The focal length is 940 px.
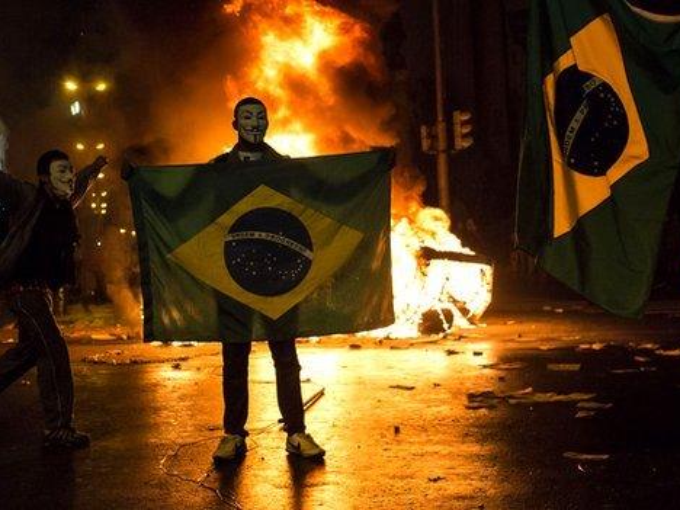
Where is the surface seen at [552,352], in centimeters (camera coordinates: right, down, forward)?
(249, 114, 1091)

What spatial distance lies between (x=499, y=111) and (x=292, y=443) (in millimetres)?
41627

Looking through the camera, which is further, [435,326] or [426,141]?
[426,141]

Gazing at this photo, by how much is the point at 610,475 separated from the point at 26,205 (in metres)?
3.95

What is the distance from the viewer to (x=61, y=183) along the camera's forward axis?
621cm

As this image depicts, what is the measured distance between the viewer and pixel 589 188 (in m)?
4.68

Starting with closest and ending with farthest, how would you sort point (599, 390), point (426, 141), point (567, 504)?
point (567, 504) < point (599, 390) < point (426, 141)

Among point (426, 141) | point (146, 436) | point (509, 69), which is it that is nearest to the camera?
point (146, 436)

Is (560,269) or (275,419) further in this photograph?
(275,419)

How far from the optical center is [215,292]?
572cm

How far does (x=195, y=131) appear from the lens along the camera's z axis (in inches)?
699

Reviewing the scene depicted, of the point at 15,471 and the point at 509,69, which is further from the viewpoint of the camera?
the point at 509,69

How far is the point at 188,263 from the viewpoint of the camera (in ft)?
18.9

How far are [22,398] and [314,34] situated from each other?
9877 mm

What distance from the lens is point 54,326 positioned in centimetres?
616

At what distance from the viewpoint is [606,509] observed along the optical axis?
4.13m

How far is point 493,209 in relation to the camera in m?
39.9

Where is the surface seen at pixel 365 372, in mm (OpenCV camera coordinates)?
(255, 1178, 9395)

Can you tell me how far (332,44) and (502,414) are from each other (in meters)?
10.9

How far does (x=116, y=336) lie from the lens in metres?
15.2

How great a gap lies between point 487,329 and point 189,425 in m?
8.77

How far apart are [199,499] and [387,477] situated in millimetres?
971

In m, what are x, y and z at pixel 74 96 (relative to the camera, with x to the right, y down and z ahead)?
(-9.15, -5.47, 32.60)
